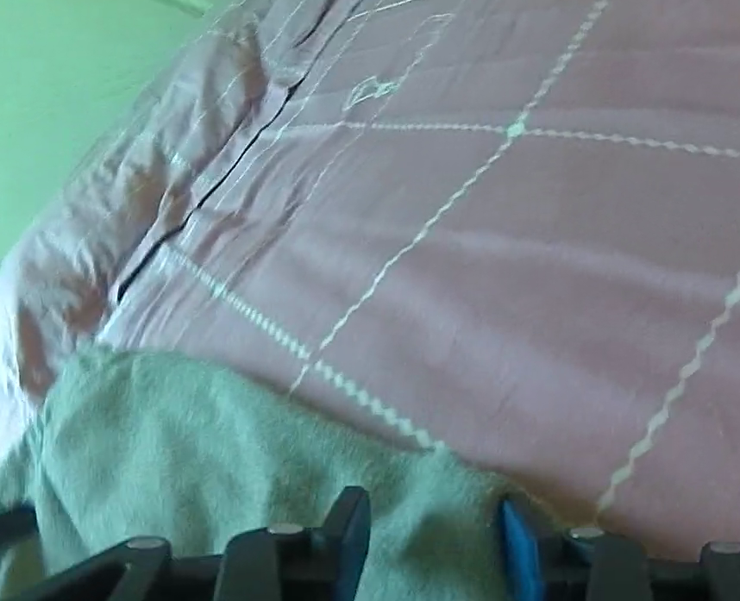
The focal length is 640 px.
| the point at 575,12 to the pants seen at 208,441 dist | 12.4 inches |
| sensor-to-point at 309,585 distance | 3.8 inches |
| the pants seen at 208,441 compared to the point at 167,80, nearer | the pants seen at 208,441 |
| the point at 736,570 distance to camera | 2.9 inches |
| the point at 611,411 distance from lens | 7.3 inches |
